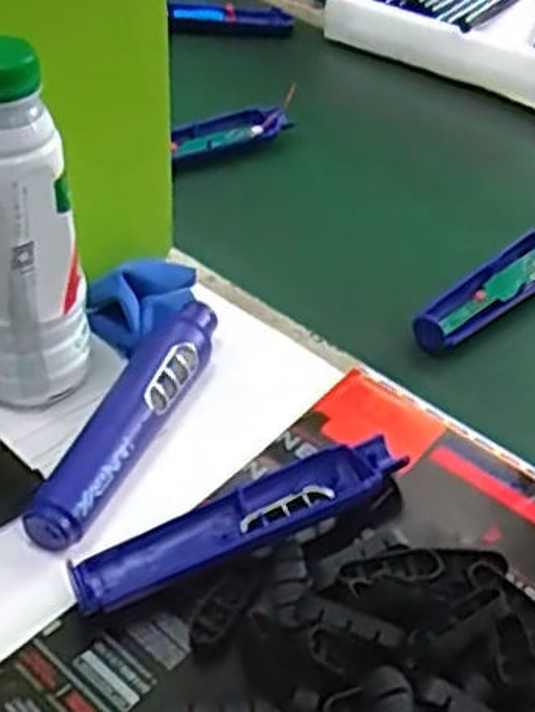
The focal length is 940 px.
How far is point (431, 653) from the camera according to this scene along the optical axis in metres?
0.402

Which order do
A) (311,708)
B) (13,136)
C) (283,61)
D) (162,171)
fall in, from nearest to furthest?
(311,708) → (13,136) → (162,171) → (283,61)

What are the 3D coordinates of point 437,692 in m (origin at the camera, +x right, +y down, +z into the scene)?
(0.067, 0.131, 0.381)

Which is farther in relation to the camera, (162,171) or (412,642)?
(162,171)

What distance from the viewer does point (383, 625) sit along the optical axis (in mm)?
409

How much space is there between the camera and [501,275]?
25.76 inches

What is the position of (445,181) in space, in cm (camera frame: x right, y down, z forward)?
(15.7, -15.4, 81.6)

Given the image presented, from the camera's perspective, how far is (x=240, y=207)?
2.465 ft

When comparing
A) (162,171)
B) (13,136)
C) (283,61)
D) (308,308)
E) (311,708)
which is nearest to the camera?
(311,708)

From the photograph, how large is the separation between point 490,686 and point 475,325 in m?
0.280

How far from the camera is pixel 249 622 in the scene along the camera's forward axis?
434 mm

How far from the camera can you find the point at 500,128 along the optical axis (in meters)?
0.884

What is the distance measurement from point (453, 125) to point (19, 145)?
55.2 centimetres

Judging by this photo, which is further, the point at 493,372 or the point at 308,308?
the point at 308,308

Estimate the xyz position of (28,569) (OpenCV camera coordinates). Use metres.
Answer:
(-0.112, 0.100, 0.461)

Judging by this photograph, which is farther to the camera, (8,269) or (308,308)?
(308,308)

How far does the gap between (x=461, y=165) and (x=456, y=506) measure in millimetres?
430

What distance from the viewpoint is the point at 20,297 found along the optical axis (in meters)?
0.487

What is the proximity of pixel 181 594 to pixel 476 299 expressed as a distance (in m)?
0.300

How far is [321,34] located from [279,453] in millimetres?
616

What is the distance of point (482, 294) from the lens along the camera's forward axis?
2.104 feet

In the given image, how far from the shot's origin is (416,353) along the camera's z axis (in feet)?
1.972

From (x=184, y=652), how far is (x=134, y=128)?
0.283 metres
